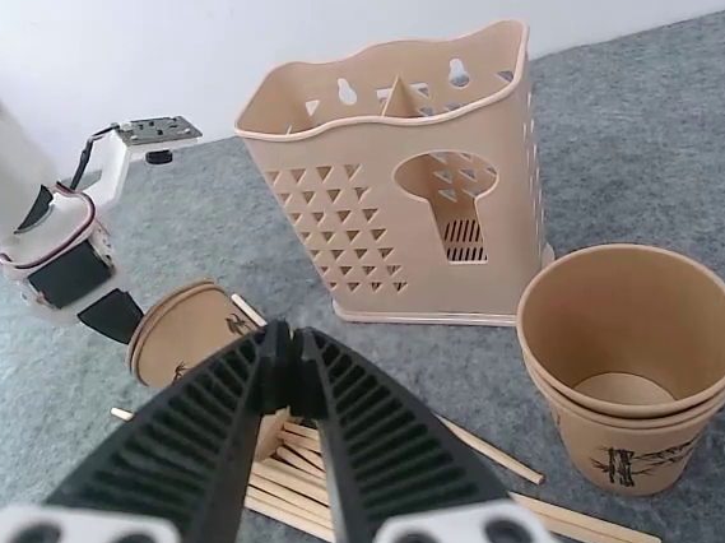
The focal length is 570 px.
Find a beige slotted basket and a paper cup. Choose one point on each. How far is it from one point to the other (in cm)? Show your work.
Beige slotted basket: at (393, 149), depth: about 27.2 cm
Paper cup: at (624, 326), depth: about 26.3 cm
Gap in the image plane: about 13.3 cm
Depth gap = 27.2 - 26.3 = 0.9 cm
Total distance = sqrt(gap in the image plane^2 + depth gap^2) = sqrt(13.3^2 + 0.9^2) = 13.3 cm
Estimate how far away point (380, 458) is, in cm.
9.1
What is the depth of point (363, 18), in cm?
54.2
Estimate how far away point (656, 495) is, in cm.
25.8
